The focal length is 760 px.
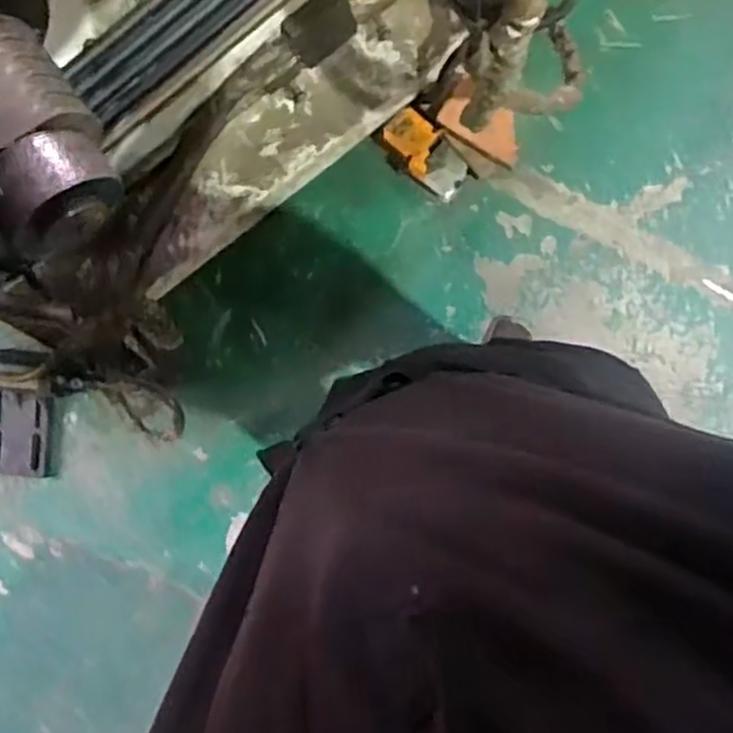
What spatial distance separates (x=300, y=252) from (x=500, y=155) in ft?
1.430

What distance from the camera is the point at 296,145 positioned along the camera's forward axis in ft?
4.418

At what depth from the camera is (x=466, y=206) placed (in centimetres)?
152.6

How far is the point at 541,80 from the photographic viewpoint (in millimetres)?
1400

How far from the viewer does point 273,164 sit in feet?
4.413

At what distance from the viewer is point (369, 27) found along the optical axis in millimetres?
1233

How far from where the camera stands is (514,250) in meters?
1.518

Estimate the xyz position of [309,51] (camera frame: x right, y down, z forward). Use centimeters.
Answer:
(-9.0, -49.3, 118.4)

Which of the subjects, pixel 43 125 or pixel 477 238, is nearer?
pixel 43 125

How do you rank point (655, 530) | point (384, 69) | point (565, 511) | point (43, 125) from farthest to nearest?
point (384, 69) → point (43, 125) → point (565, 511) → point (655, 530)

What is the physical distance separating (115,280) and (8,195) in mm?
942

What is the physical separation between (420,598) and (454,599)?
1.4cm

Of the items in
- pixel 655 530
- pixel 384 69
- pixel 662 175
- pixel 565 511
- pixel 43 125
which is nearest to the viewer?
pixel 655 530

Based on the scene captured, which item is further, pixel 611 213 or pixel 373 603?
pixel 611 213

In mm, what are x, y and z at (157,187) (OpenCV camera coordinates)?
(-338, -291, 1229)

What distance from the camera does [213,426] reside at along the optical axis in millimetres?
1571

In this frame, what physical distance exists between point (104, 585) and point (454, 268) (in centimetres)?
99.9

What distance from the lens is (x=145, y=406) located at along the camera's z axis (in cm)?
150.3

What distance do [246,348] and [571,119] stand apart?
2.639 feet

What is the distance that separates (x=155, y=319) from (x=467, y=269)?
62.0 cm

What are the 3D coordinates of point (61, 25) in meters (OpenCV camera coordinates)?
(-0.334, -0.373, 0.830)

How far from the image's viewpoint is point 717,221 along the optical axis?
1481 millimetres
